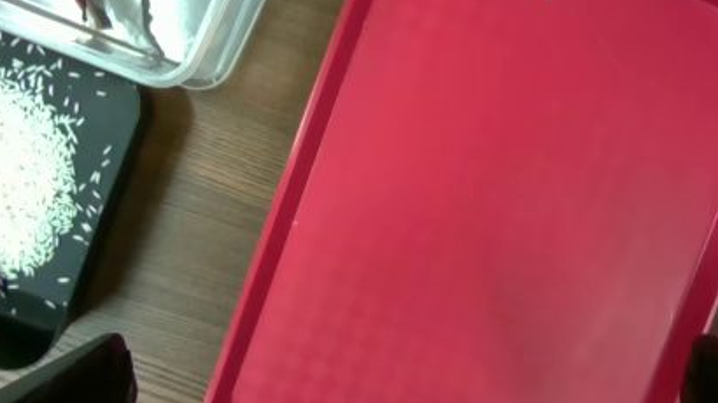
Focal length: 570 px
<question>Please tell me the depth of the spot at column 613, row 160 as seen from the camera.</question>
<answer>0.365 meters</answer>
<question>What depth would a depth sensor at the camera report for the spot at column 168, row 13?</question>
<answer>0.352 meters</answer>
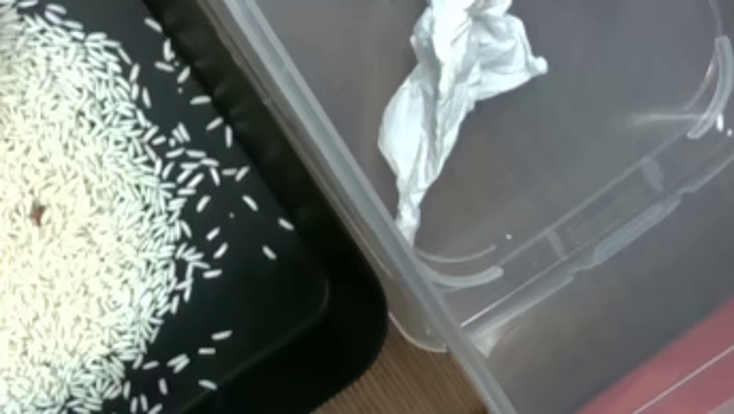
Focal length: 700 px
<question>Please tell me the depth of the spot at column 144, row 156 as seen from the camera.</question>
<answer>0.230 meters</answer>
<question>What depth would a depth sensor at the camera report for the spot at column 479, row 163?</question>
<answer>0.262 meters</answer>
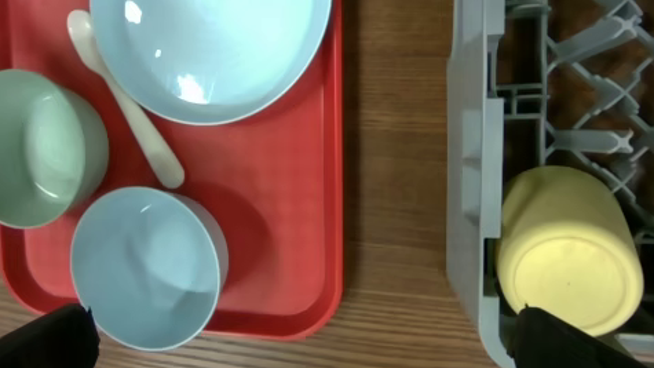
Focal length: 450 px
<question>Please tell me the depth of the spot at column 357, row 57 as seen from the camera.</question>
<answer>0.315 meters</answer>
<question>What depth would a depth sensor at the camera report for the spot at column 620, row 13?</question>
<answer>0.263 meters</answer>
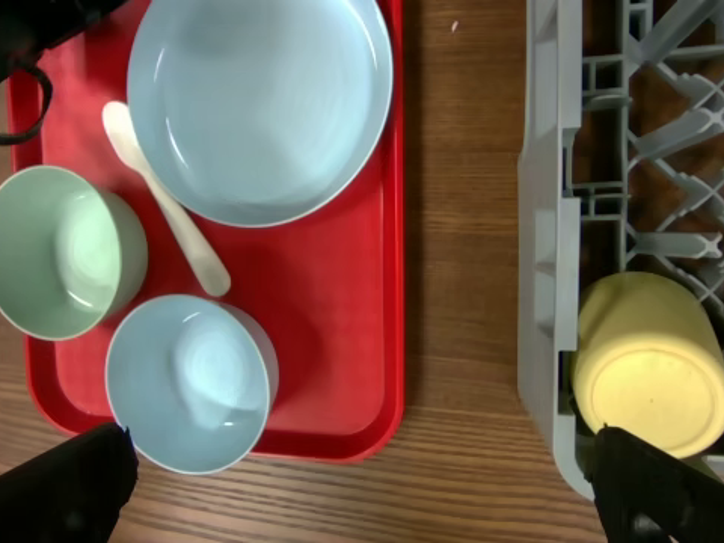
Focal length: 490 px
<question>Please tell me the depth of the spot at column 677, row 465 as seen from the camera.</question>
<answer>0.074 meters</answer>
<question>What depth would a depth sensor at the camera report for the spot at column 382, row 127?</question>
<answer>0.300 meters</answer>
